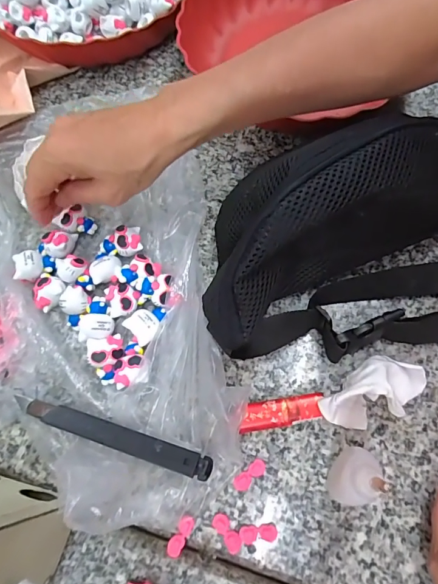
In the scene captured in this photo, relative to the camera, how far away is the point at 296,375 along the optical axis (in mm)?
301

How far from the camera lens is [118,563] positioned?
26.8cm

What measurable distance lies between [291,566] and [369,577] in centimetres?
4.9

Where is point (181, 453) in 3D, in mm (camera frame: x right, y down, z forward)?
(-25, 107, 272)

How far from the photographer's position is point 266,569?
0.264m

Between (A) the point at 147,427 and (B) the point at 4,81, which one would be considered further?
(B) the point at 4,81

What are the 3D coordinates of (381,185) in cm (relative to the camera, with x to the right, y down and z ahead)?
(10.4, -6.8, 23.7)

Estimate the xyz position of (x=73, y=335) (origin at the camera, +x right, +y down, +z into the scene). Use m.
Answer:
(-0.118, 0.034, 0.329)

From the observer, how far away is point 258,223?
22.6 centimetres

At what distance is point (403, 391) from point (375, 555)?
10.6 centimetres

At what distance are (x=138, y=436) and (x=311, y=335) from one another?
14.7cm

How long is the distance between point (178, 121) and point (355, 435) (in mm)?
252

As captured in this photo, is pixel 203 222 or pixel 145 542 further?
pixel 203 222

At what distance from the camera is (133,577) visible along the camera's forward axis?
263 mm

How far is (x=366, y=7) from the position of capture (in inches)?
9.33

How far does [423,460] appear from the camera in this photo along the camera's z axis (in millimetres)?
274

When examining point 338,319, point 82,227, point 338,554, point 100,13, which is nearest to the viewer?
point 338,554

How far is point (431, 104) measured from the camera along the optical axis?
0.374 m

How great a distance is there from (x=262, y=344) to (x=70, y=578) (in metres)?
0.192

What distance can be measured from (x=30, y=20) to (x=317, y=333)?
437 mm

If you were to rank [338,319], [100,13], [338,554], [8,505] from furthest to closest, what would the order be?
[100,13] > [338,319] > [338,554] > [8,505]

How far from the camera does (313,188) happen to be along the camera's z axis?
0.742ft

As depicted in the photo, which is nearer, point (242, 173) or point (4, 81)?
point (242, 173)
